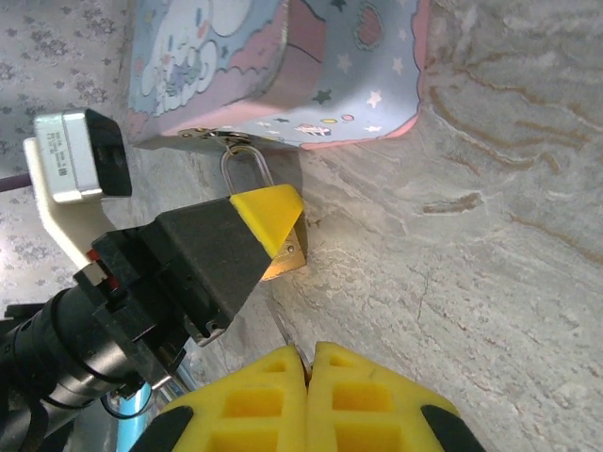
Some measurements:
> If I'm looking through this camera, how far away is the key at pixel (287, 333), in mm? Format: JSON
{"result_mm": 217}
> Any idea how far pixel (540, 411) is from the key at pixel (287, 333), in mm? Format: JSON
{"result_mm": 132}
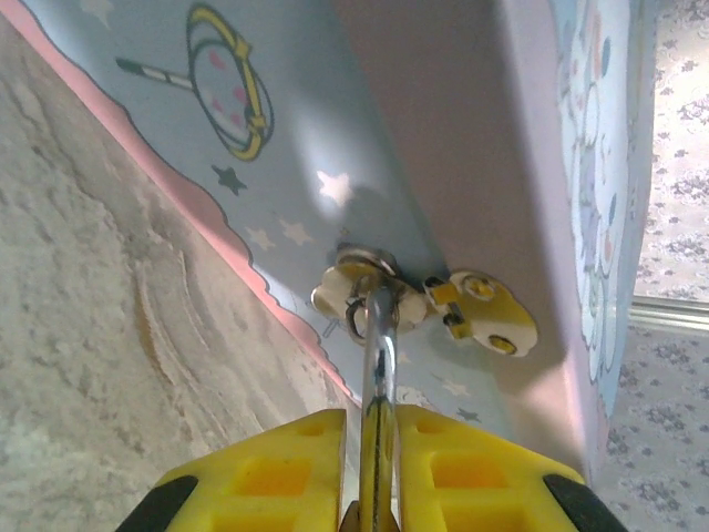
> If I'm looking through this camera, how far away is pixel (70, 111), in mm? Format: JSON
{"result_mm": 74}
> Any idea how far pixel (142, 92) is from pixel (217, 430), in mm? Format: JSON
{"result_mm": 77}
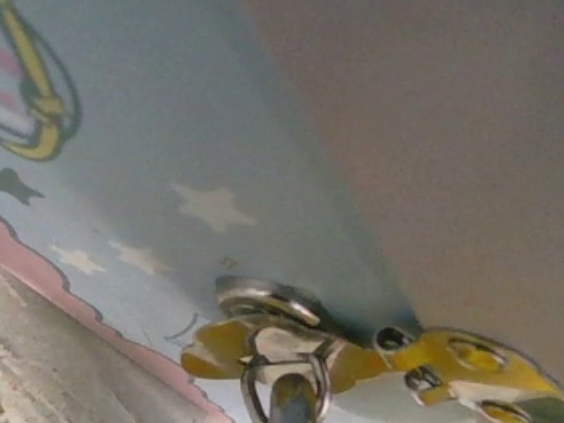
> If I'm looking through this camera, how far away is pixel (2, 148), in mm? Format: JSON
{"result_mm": 61}
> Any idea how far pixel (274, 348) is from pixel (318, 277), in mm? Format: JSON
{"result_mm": 19}
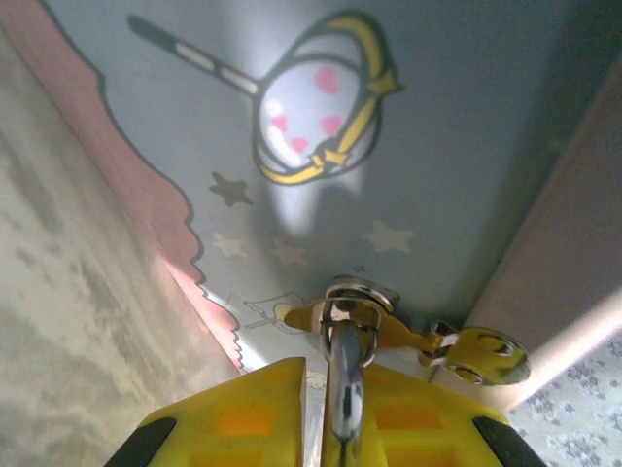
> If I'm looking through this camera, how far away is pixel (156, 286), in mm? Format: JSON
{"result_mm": 81}
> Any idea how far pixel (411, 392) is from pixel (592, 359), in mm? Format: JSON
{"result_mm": 741}
